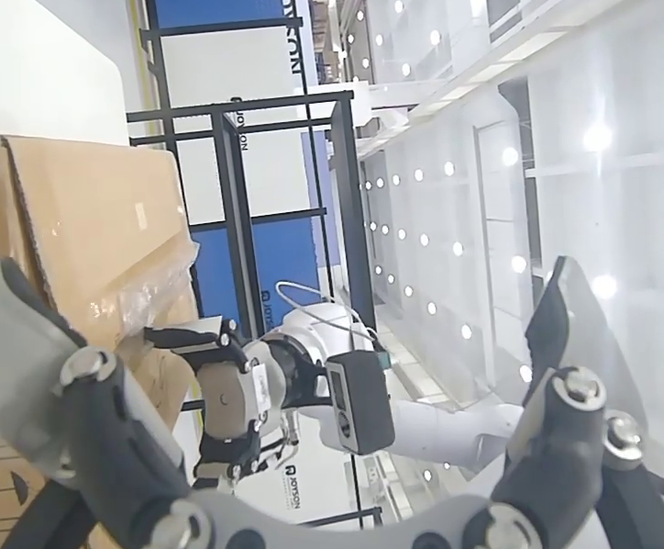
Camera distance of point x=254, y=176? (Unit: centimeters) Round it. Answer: It's about 309 cm away.
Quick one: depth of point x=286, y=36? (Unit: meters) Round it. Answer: 2.96 m.
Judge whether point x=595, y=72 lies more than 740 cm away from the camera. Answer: No
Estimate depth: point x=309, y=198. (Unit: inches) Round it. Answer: The camera is 124 in from point x=309, y=198.
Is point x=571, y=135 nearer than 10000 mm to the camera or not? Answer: Yes
